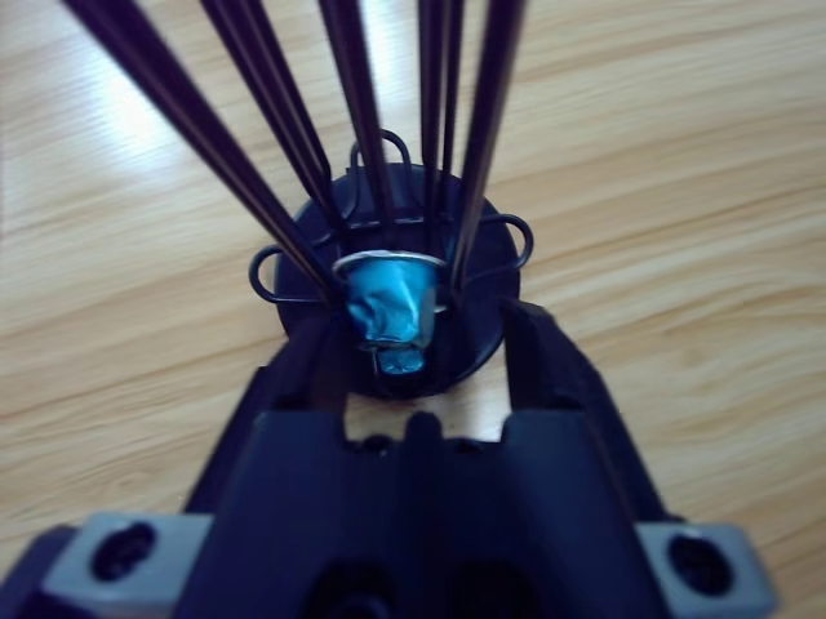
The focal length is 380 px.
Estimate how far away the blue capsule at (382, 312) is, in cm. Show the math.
Physical size ≈ 2.8 cm
Edges: (347, 311), (434, 315)
Size in pixels = √((434 − 347)² + (315 − 311)²) = 87 px
Depth = focal length × physical size / size in pixels = 380 × 2.8 / 87 = 12.2 cm
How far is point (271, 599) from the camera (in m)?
0.043
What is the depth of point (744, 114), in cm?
19.6
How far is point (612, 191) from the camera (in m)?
0.187
